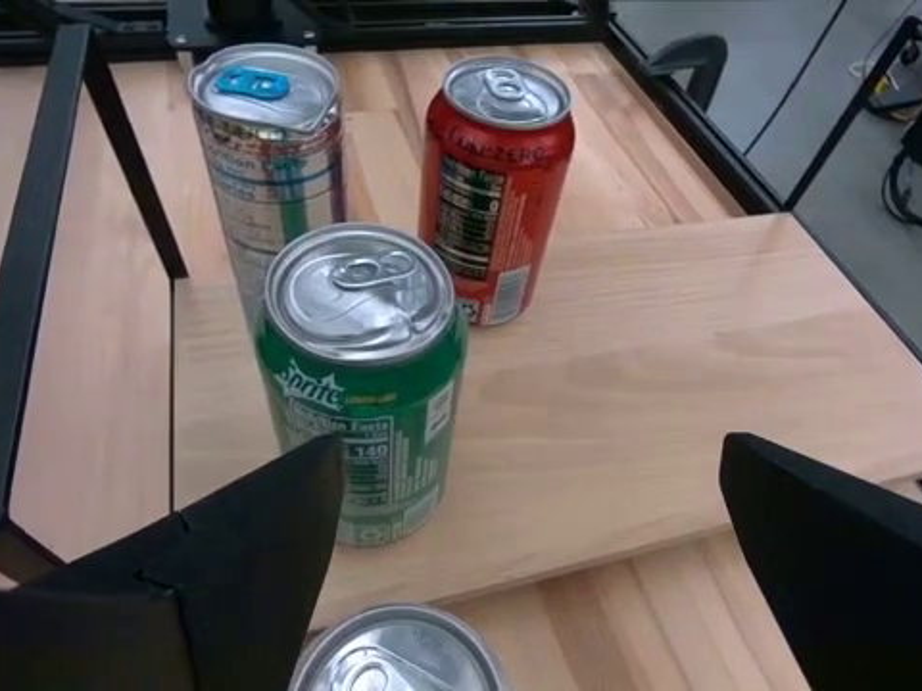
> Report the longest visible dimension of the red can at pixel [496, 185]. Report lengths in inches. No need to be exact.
It's about 5 in long.
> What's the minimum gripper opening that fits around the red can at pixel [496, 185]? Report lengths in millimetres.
Around 60 mm, I'd say.
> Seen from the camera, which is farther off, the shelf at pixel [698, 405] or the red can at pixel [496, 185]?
I'd go with the shelf.
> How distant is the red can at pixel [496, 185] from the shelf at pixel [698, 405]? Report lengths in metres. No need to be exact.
That's roughly 0.16 m.
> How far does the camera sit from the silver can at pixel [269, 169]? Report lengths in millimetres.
223 mm from the camera.
